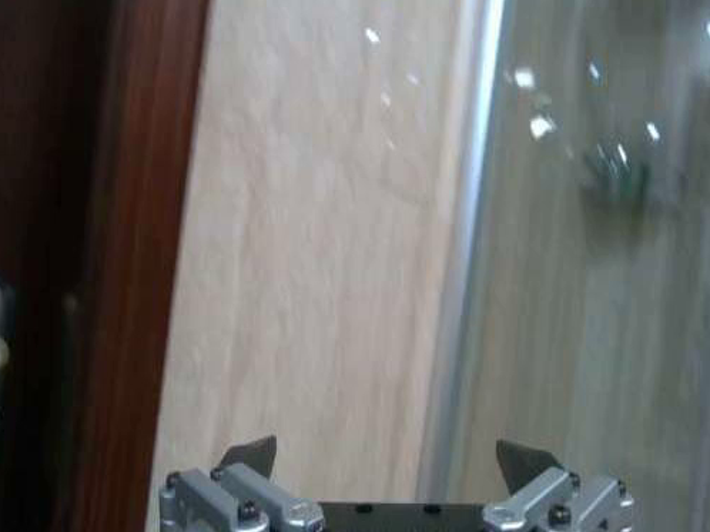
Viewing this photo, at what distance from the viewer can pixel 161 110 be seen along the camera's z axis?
1.395 ft

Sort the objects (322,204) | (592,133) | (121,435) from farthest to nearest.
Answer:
(592,133) → (322,204) → (121,435)

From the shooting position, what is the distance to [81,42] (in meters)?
0.430

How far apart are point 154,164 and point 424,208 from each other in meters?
0.434

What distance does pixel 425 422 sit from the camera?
0.784 metres

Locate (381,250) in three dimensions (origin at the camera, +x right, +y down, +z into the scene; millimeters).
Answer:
(39, -17, 676)

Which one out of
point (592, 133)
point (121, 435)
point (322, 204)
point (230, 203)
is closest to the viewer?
point (121, 435)

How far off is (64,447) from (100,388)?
0.170 ft

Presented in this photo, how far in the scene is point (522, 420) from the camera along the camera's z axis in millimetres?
708

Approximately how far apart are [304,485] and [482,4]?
67.4cm

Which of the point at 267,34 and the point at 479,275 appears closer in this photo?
the point at 267,34

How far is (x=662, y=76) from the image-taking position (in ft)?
2.173

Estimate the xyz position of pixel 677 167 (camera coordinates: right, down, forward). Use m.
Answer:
(0.449, -0.102, 0.634)

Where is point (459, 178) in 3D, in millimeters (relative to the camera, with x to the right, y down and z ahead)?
(183, -113, 807)

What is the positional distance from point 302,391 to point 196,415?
0.477ft

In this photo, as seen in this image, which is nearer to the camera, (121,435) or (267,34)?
(121,435)

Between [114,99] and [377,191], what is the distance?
34.8 cm

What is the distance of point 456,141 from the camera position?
2.632 feet

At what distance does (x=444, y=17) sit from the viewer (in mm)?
754

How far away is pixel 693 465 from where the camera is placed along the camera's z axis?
574 mm

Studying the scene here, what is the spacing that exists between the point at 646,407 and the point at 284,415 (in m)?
0.488

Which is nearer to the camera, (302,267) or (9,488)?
(9,488)

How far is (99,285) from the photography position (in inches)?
15.89
